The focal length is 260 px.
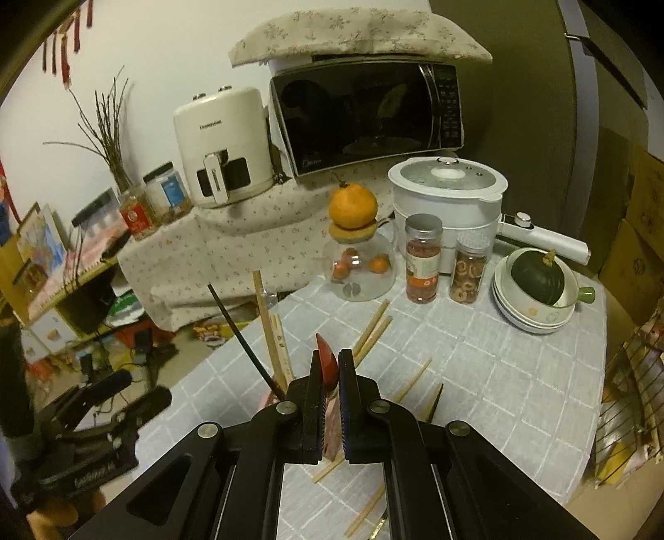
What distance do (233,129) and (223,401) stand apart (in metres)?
0.548

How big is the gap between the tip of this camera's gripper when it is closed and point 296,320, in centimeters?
32.9

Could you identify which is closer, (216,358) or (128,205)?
(216,358)

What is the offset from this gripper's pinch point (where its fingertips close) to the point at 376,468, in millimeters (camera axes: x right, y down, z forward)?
(50, 175, 122)

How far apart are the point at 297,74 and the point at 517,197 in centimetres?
67.4

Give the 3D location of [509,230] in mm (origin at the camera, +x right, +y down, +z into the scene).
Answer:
(324, -114, 381)

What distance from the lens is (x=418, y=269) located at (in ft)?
1.239

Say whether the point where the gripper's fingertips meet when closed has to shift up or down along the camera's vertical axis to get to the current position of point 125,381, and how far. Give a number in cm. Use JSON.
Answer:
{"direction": "down", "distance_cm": 4.8}

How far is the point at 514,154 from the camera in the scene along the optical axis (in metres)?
0.519

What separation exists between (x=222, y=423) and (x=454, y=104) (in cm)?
81.0

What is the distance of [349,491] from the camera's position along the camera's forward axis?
0.770ft

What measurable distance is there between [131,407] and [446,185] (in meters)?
0.481

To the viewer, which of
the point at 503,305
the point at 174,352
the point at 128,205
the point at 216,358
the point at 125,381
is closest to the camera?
the point at 125,381

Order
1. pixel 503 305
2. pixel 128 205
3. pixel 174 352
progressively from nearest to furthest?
pixel 503 305 → pixel 128 205 → pixel 174 352

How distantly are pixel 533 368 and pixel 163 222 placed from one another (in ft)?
2.823

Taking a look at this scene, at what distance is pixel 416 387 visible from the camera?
1.050 ft

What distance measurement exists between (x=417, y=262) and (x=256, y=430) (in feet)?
1.148

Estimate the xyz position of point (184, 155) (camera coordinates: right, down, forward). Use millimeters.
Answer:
(-363, -332, 478)

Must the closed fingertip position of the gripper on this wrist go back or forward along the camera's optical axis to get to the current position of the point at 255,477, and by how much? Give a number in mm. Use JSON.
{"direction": "back", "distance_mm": 83}

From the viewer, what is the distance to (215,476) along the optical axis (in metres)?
0.050

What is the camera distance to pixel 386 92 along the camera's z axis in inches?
16.34

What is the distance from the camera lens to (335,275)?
0.461 metres

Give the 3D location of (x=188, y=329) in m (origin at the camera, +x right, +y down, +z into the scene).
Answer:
(-0.554, 0.141, 0.856)

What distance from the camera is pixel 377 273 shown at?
447mm

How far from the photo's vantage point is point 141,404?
0.121 metres

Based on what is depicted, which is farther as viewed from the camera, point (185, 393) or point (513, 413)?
point (185, 393)

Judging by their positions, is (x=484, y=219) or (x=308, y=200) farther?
(x=308, y=200)
